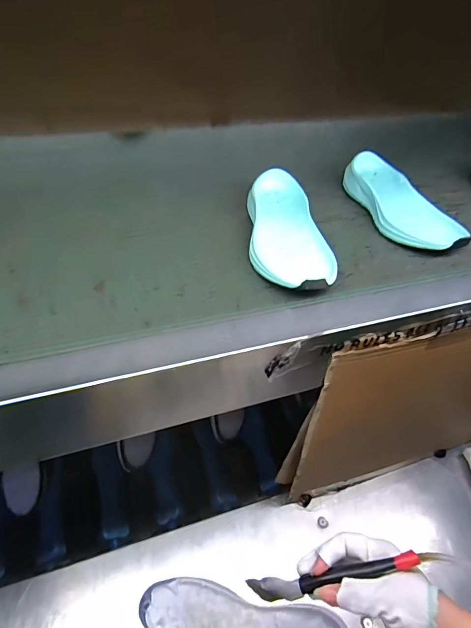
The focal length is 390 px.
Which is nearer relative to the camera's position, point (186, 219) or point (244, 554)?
point (186, 219)

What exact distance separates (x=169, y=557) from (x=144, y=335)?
415mm

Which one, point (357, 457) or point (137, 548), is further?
point (357, 457)

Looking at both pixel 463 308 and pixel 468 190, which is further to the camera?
pixel 468 190

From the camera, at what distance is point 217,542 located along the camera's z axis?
59.8 cm

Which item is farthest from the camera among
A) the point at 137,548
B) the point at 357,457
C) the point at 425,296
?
the point at 357,457

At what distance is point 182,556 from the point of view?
0.578 m

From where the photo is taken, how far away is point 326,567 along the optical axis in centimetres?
36.7

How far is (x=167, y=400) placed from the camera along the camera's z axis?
0.750m

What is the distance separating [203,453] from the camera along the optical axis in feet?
2.400

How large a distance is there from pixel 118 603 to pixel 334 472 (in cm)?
52.4

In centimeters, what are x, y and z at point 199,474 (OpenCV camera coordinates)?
(-6.6, 29.7, 71.5)

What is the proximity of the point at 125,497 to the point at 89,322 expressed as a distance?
1.518 ft

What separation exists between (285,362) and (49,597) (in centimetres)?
49.3

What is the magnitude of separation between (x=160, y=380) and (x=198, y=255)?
0.400m

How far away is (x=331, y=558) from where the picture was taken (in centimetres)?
37.1

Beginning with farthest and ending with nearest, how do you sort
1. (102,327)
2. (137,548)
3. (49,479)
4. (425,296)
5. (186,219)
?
(49,479)
(137,548)
(186,219)
(425,296)
(102,327)

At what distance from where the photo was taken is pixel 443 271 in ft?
1.458

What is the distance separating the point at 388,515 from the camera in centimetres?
64.8

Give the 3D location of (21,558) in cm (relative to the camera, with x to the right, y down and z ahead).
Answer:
(-33.4, 38.2, 60.5)

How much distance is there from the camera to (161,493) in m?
0.693

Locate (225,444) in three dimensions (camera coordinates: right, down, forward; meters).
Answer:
(-0.019, 0.252, 0.748)

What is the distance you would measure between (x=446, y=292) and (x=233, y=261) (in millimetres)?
231
